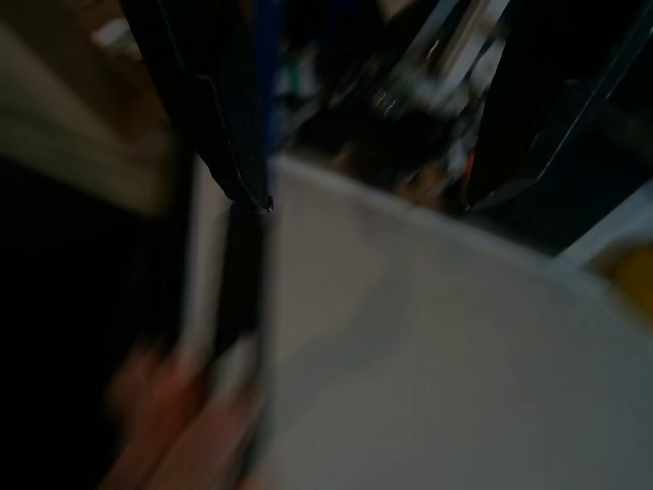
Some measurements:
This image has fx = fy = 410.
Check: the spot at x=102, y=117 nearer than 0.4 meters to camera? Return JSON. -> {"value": false}
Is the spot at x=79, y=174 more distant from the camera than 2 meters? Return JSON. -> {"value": false}
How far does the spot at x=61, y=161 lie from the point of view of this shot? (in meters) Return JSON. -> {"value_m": 0.848}
